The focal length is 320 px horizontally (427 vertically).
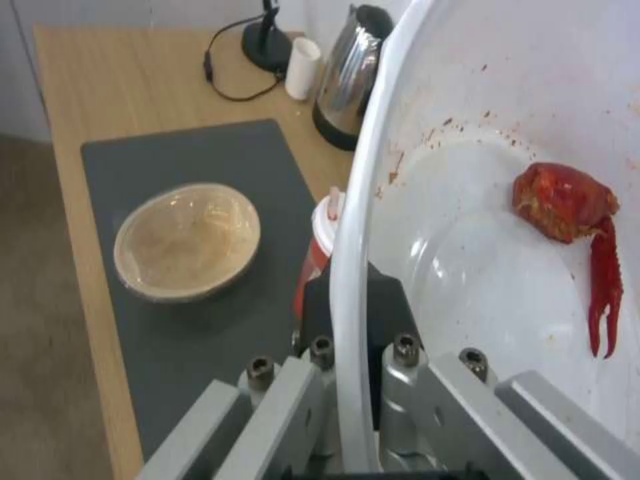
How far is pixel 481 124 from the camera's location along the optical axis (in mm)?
179

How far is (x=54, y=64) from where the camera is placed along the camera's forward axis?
628mm

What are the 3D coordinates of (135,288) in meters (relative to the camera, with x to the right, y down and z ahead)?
(-0.248, 0.045, 0.429)

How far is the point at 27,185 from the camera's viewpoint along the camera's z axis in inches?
51.72

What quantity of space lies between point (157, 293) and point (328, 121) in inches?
20.55

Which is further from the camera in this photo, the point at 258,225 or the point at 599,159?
the point at 258,225

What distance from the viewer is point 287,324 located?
556mm

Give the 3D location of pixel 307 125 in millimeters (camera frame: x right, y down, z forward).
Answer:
(-36, -226, 821)

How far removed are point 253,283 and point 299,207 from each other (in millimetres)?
175

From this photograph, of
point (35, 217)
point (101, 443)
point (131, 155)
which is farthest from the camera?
point (35, 217)

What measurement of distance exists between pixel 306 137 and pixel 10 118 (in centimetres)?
139.3

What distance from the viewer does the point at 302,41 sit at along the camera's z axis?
0.799 metres

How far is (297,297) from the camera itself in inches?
22.52

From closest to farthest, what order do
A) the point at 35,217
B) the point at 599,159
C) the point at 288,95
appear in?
1. the point at 599,159
2. the point at 288,95
3. the point at 35,217

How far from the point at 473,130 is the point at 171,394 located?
1.487 feet

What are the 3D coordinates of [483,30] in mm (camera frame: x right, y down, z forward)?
(77, -76, 152)

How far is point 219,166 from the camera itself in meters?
0.657

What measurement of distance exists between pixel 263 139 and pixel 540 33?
0.634 meters

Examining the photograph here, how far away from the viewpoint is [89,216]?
0.526 metres

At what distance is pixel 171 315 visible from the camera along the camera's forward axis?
0.497m

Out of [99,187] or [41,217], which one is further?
[41,217]

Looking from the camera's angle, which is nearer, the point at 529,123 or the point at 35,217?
the point at 529,123

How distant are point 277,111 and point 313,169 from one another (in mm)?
158
